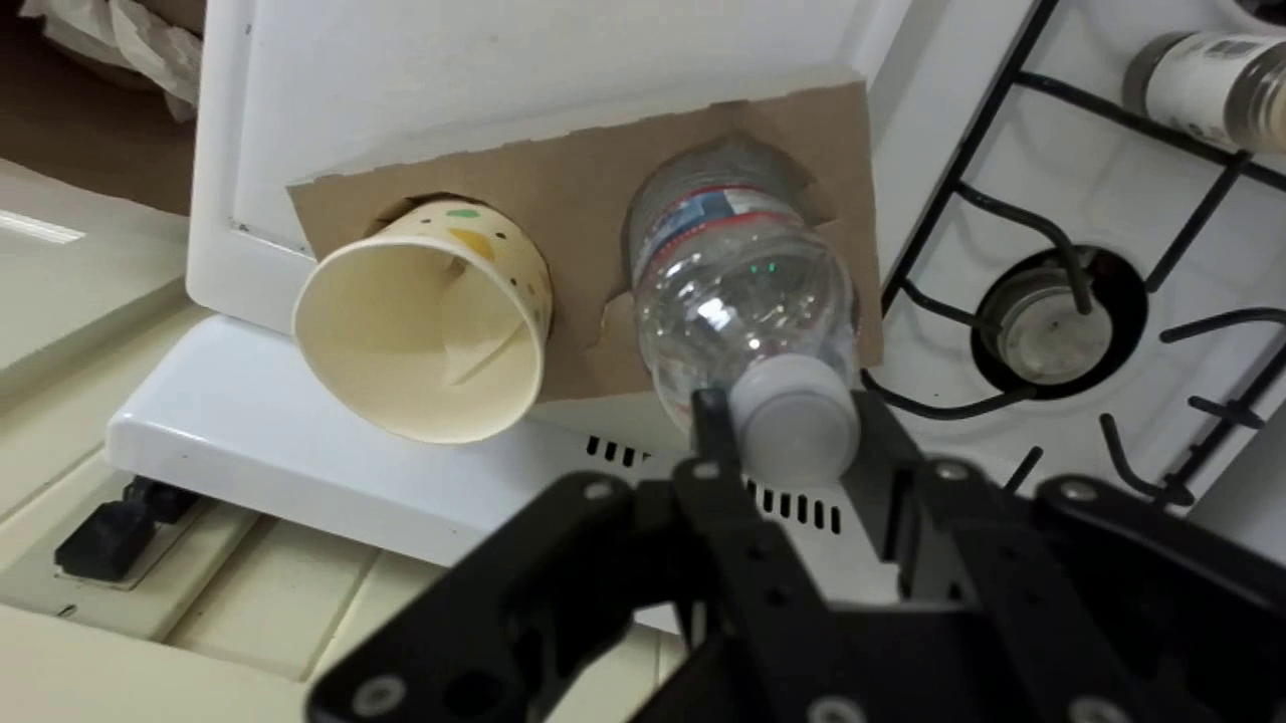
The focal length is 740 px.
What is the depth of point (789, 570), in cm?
9.3
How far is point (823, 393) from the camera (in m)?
0.152
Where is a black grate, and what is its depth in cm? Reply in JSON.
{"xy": [1234, 415], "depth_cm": 42.3}
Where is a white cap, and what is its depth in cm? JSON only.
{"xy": [797, 425], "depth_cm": 15.4}
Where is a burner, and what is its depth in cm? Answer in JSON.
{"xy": [1056, 349], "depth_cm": 43.2}
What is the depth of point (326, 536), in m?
0.408
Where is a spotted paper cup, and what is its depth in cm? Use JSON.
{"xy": [426, 302], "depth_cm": 28.6}
